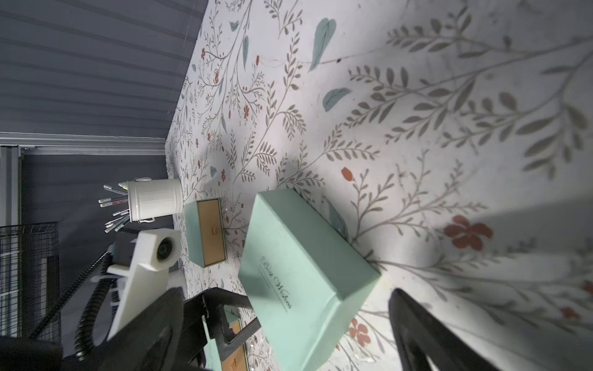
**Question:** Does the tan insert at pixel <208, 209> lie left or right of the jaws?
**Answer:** left

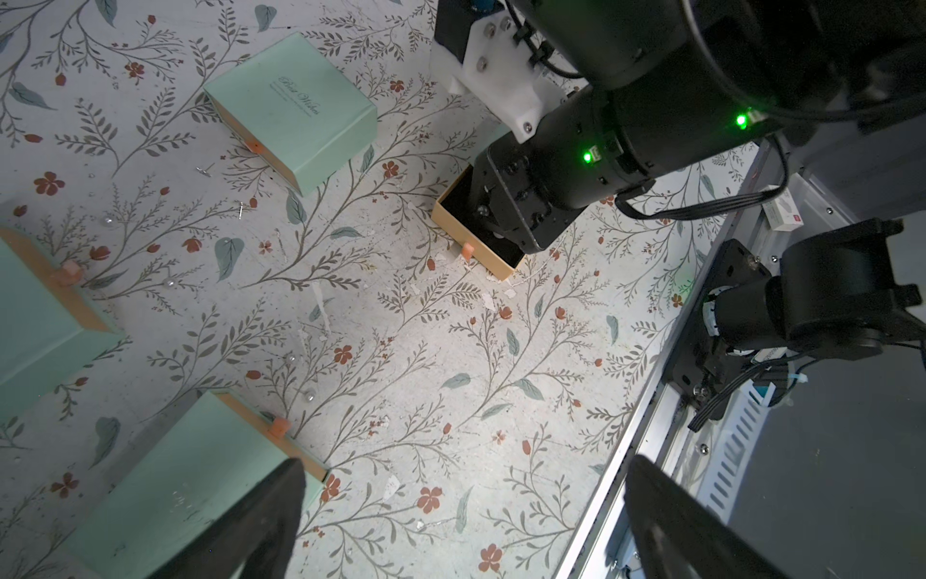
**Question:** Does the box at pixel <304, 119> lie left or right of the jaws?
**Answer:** left

